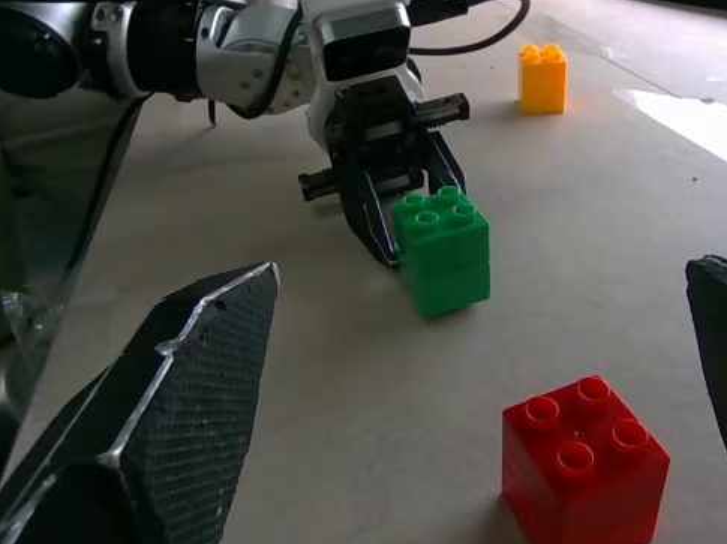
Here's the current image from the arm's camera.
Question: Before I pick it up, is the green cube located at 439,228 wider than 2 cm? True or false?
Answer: True

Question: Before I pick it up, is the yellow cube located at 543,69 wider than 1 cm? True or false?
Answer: True

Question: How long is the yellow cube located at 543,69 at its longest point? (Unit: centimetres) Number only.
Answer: 4.5

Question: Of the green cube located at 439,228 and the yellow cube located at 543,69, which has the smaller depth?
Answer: green cube

